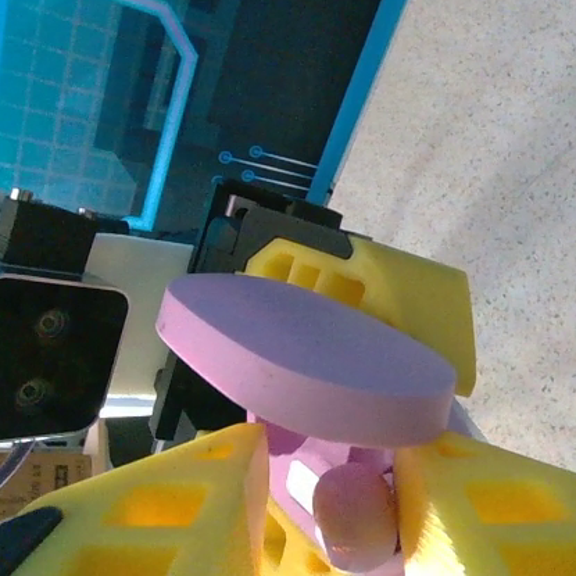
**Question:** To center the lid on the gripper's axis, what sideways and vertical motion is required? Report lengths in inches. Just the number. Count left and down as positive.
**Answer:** [+0.1, -0.9]

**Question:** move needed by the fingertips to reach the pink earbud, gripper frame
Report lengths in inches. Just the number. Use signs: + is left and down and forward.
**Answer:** [-0.2, +0.2, -0.4]

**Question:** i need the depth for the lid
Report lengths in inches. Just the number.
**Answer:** 3.0

